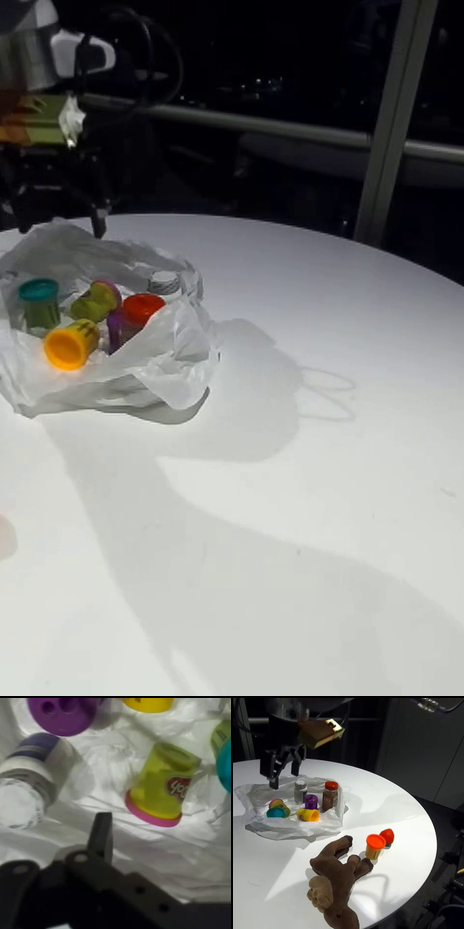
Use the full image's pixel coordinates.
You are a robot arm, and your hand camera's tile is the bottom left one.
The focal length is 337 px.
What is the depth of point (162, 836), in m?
0.32
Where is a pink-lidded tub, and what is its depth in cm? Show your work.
Position in the image: (162, 785)
Opposite edges: (146, 821), (178, 746)
Apparent span = √((178 - 146)² + (821 - 746)²) = 82 px
Actual span ≈ 6.7 cm
Depth = focal length · actual span / apparent span = 337 · 6.7 / 82 = 27.5 cm
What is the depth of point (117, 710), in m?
0.27
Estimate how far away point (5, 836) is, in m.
0.23
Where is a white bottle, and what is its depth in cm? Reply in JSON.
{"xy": [31, 774], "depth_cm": 22.6}
